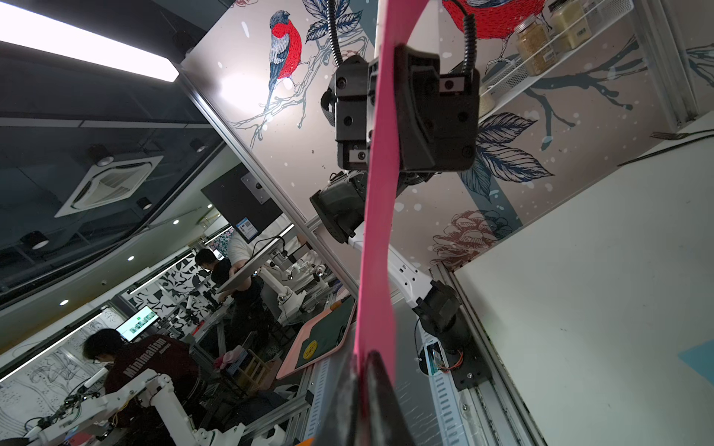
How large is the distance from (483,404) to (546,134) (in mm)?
676

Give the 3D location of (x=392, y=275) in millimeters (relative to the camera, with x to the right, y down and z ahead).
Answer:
(69, 103, 504)

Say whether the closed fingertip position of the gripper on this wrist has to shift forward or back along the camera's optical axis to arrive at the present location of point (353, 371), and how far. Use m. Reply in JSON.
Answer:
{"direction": "back", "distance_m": 0.021}

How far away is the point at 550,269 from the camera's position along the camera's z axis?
0.557 metres

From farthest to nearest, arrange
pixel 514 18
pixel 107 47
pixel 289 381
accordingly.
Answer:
pixel 289 381
pixel 514 18
pixel 107 47

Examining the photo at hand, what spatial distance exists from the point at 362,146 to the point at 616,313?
51.2 centimetres

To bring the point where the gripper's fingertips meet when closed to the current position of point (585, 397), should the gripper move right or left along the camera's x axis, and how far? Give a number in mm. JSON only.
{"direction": "right", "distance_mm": 317}

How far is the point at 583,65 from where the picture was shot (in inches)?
25.90

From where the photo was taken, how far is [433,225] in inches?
31.94

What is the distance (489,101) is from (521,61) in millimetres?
121

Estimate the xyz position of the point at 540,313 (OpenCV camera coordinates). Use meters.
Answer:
(0.358, 0.170, 0.491)

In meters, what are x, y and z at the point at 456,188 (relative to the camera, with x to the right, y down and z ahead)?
(0.303, -0.092, 0.776)

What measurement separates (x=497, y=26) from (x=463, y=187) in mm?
394

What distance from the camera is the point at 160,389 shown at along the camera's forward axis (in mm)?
766

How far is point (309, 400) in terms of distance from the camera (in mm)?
724

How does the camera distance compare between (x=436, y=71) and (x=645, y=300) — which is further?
(x=645, y=300)

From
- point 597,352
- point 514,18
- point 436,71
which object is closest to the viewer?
point 436,71

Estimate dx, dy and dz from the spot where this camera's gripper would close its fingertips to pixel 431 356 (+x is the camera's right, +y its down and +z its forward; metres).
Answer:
(0.156, 0.227, 0.453)

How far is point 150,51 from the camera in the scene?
0.557m

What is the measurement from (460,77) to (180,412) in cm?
104.8

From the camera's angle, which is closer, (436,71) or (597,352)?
(436,71)

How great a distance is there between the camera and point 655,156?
0.601 m

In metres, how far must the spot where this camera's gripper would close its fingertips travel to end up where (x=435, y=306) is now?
0.421

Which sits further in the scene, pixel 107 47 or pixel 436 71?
pixel 107 47

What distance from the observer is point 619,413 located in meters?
0.323

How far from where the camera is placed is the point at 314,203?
0.491 meters

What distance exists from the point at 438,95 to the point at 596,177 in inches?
33.46
